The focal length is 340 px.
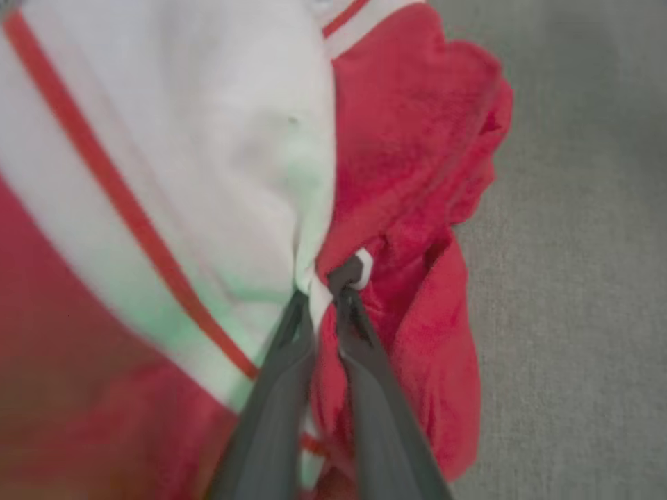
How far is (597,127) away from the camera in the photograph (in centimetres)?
17.8

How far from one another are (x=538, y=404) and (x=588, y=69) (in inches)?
7.60

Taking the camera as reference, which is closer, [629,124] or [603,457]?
[603,457]

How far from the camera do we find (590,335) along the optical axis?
0.446ft

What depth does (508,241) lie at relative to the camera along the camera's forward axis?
14.7 cm

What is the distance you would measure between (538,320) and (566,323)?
1.2cm

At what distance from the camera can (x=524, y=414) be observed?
0.400 feet

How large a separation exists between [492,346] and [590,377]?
40mm

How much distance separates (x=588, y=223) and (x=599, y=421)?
0.274 feet

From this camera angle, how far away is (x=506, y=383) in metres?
0.125

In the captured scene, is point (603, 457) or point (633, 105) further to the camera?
point (633, 105)

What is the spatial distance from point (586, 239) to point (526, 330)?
56mm

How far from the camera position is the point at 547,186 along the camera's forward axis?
16.0 centimetres

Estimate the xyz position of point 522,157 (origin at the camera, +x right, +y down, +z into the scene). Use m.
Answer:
(0.092, -0.045, 0.164)

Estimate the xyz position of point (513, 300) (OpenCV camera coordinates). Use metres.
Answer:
(0.072, 0.020, 0.137)

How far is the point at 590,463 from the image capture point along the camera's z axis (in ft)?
0.389

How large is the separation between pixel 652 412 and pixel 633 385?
0.011m

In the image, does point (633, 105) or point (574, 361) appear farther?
point (633, 105)

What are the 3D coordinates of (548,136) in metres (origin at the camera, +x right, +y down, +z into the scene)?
(0.110, -0.058, 0.172)

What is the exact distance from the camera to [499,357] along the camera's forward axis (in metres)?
0.128

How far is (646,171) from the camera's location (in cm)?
17.1
